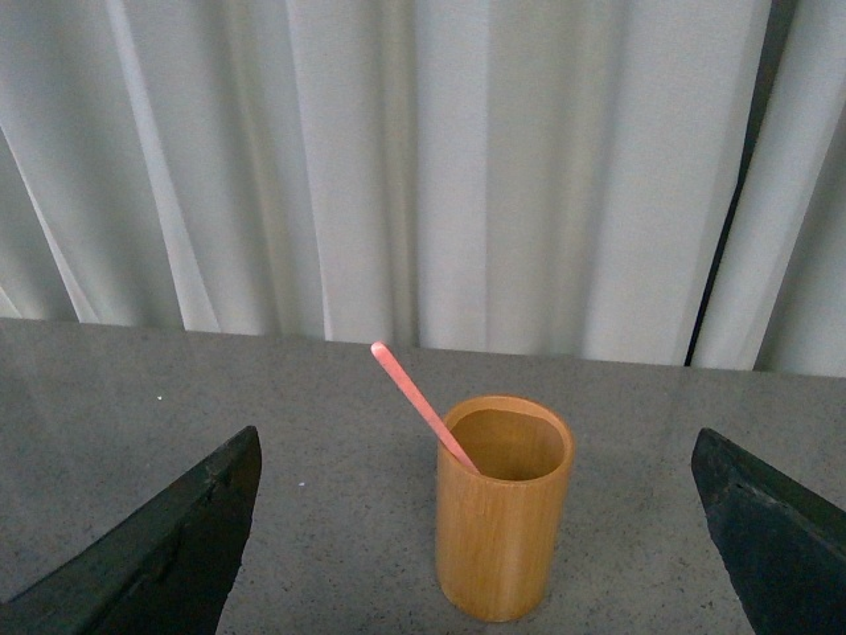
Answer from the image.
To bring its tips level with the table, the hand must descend two hundred seventy-nine millimetres.
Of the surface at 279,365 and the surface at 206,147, the surface at 279,365 is lower.
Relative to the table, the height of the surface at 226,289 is sixty-three millimetres.
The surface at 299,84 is two hundred ninety-eight millimetres above the table.
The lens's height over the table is three hundred forty-nine millimetres.
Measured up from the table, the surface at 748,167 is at two hundred nineteen millimetres.
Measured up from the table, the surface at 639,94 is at two hundred eighty-eight millimetres.
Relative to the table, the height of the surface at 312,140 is two hundred forty-six millimetres.
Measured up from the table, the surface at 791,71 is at three hundred six millimetres.
